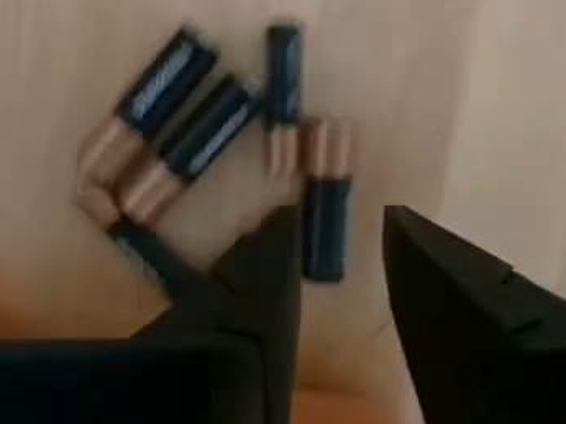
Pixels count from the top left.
[INFO] alignment offset from the gripper axis to the small dark battery at pixel (x=182, y=64): left 39 millimetres, up 23 millimetres
[INFO] the black-and-copper battery at pixel (x=328, y=135) distance from lens: 155 millimetres
[INFO] the small dark battery at pixel (x=182, y=64) axial distance ahead of gripper: 45 millimetres
[INFO] EE-frame vertical error the black-and-copper battery at pixel (x=328, y=135): up 1 millimetre
